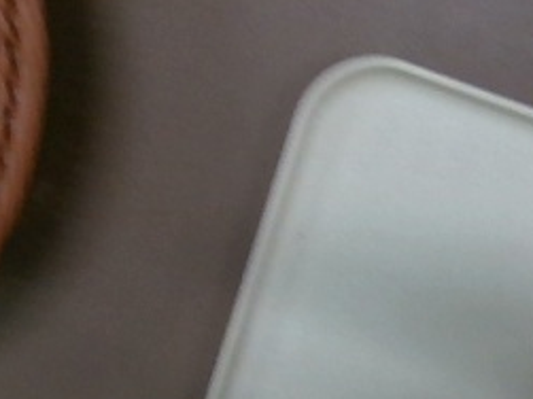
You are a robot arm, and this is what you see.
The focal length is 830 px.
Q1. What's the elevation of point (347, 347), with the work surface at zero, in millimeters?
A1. Its height is 0 mm.

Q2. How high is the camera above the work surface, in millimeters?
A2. The camera is at 337 mm.

